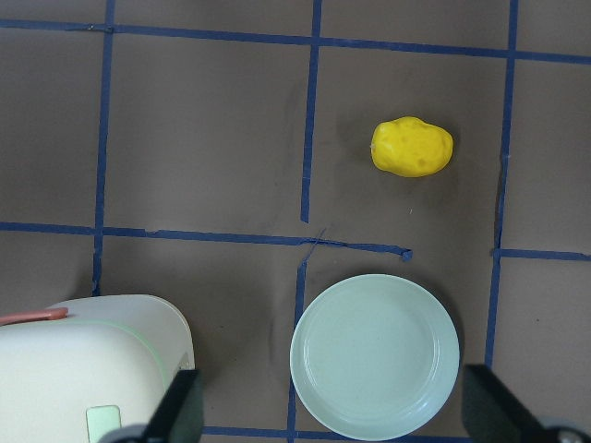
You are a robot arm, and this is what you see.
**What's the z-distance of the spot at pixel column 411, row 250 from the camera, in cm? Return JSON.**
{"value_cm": 52.9}

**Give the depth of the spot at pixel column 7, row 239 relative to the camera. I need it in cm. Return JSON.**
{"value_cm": 51.6}

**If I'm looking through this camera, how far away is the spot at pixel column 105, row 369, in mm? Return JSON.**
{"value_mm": 343}

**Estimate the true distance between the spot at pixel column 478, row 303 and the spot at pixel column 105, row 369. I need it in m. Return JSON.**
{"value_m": 0.426}

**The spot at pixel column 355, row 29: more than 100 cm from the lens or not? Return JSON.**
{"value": false}

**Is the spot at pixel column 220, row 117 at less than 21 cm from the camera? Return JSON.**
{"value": false}

